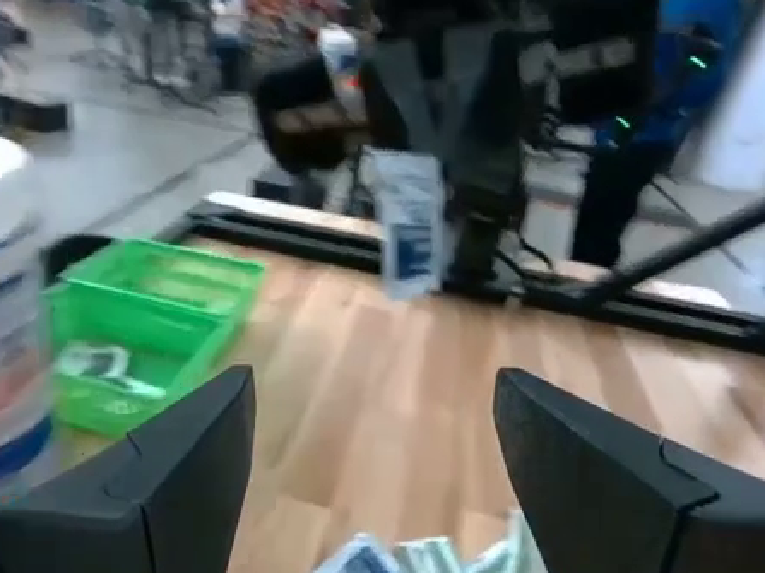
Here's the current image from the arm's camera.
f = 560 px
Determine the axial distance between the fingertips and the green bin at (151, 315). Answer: about 0.355 m
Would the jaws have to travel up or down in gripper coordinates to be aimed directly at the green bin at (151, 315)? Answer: down
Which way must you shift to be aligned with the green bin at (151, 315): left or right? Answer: left
